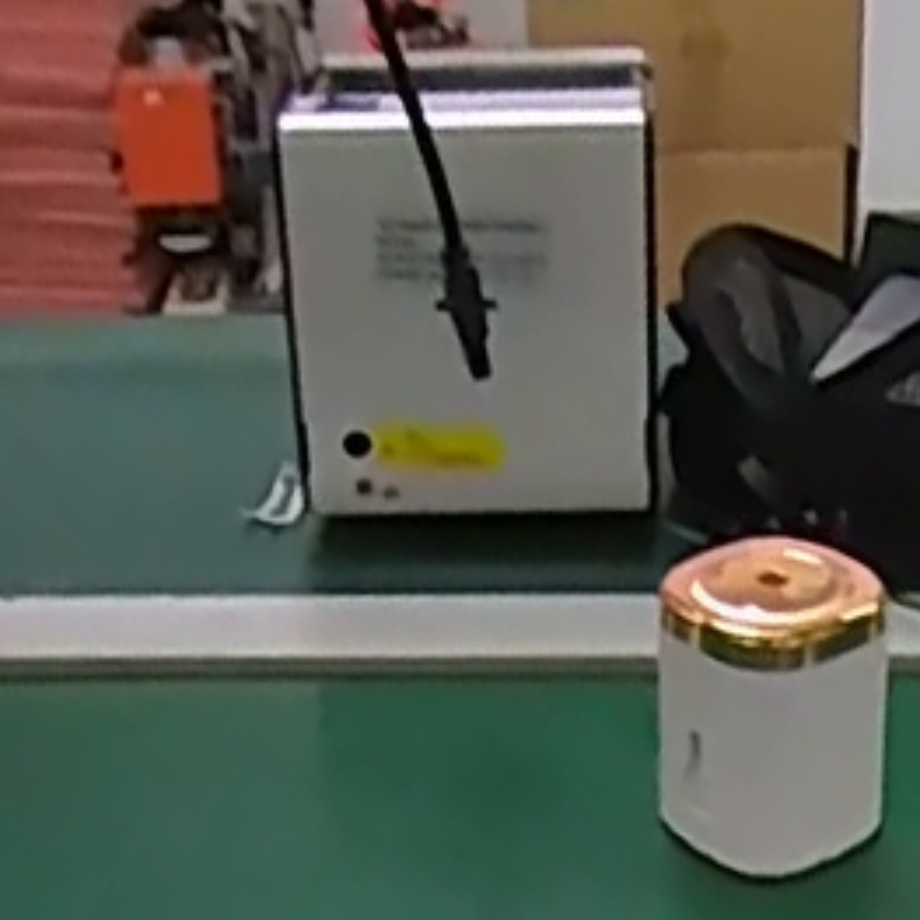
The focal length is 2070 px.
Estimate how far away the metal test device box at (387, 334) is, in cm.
76.6
